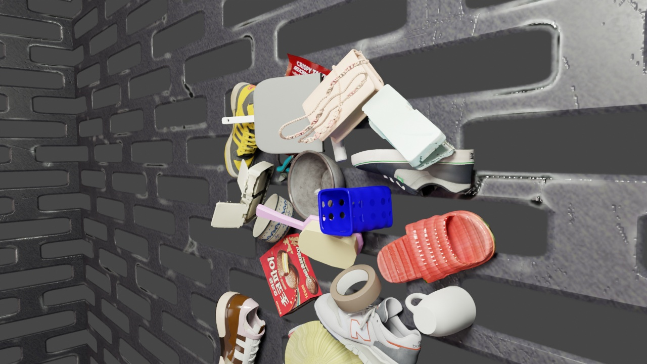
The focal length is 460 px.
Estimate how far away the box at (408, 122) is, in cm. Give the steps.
Edge pixels: (371, 97), (439, 161)
Physical size ≈ 15.0 cm
Apparent size = √((439 − 371)² + (161 − 97)²) = 93 px
Depth = focal length × physical size ÷ apparent size = 460 × 15.0 ÷ 93 = 74.2 cm
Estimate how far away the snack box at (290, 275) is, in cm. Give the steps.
Edge pixels: (279, 240), (304, 305)
Physical size ≈ 16.4 cm
Apparent size = √((304 − 279)² + (305 − 240)²) = 70 px
Depth = focal length × physical size ÷ apparent size = 460 × 16.4 ÷ 70 = 107.8 cm
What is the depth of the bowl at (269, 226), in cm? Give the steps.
Edge pixels: (285, 199), (264, 241)
Physical size ≈ 10.9 cm
Apparent size = √((285 − 264)² + (241 − 199)²) = 47 px
Depth = focal length × physical size ÷ apparent size = 460 × 10.9 ÷ 47 = 106.7 cm
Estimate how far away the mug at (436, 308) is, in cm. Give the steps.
Edge pixels: (406, 306), (475, 306)
Physical size ≈ 11.4 cm
Apparent size = 475 − 406 = 69 px
Depth = focal length × physical size ÷ apparent size = 460 × 11.4 ÷ 69 = 76.0 cm
